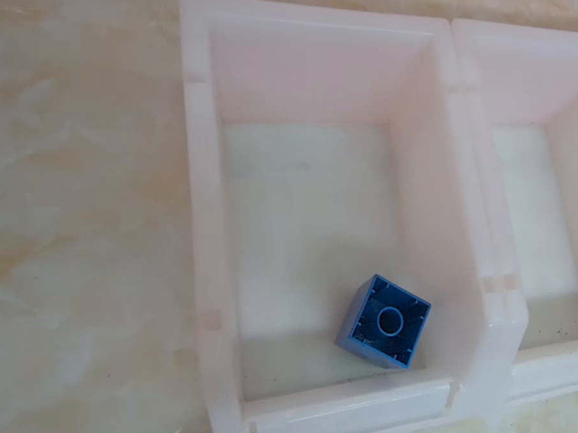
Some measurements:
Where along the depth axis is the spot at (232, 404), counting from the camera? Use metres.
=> Looks like 0.165 metres.
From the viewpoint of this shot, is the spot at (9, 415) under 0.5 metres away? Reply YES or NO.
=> YES
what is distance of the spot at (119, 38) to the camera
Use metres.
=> It's 0.281 metres away.
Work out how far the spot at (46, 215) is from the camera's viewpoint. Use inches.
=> About 9.8 inches from the camera.
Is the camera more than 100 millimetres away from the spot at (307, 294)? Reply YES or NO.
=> YES
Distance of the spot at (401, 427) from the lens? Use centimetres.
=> Approximately 19.3 centimetres.
